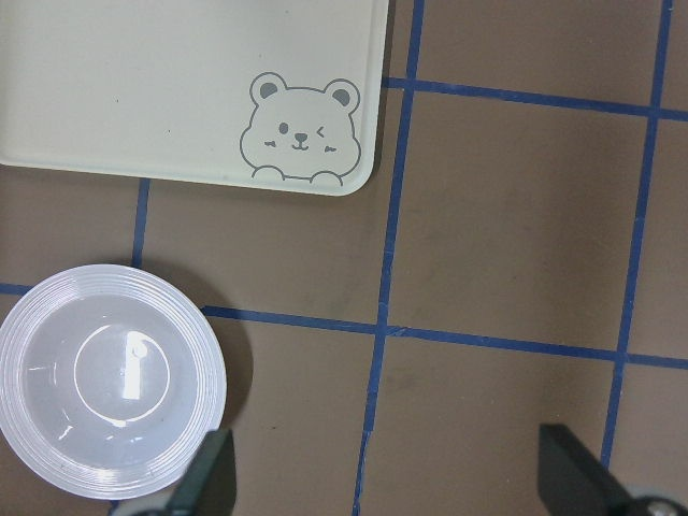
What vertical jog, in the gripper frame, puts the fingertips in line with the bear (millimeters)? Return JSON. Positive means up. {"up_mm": 140}
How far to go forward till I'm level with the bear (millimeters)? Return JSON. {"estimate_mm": 338}
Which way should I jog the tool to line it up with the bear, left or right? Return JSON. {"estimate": "left"}
